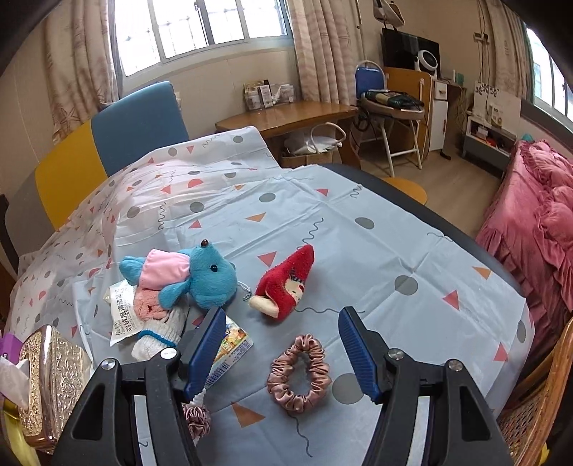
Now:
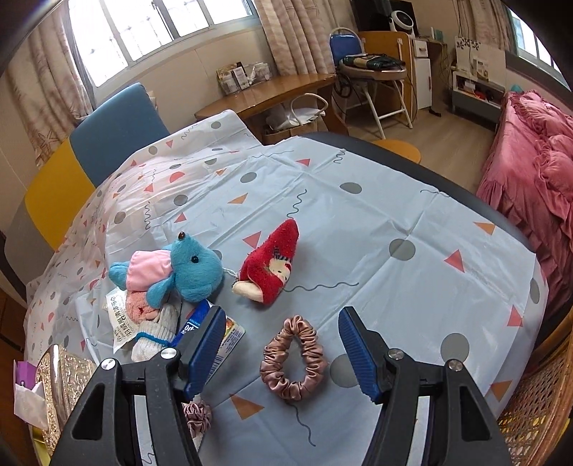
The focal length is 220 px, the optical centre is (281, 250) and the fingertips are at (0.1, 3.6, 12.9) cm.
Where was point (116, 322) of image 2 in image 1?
[117, 315]
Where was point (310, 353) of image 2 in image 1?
[317, 369]
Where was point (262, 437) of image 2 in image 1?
[260, 445]
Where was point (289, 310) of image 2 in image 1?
[299, 329]
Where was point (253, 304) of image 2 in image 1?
[264, 319]
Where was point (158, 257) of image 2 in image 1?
[176, 259]
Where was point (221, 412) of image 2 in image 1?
[220, 418]
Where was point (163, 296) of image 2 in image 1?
[176, 298]
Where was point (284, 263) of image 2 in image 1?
[298, 285]
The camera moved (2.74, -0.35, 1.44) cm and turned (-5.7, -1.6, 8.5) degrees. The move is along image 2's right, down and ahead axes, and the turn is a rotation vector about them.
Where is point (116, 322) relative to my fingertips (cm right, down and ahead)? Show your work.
Same point in image 1: (117, 315)
Lens distortion: too large to triangulate
Depth by eye ~ 22.8 cm
Right of the camera ~ -22.7 cm
Down from the camera ~ 9.9 cm
Offset = (right, down, depth) - fingertips = (-22.7, 9.9, 22.8) - (0.1, 3.6, 12.9) = (-22.8, 6.3, 9.9) cm
Is that point where the fingertips would close? no
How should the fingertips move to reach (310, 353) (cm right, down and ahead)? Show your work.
Same point in image 1: (317, 369)
Lens distortion: too large to triangulate
Depth by eye ~ 17.0 cm
Right of the camera ~ 2.4 cm
Down from the camera ~ 8.6 cm
Offset = (right, down, depth) - fingertips = (2.4, 8.6, 17.0) - (0.1, 3.6, 12.9) = (2.3, 5.0, 4.1) cm
Is that point where the fingertips would close? no
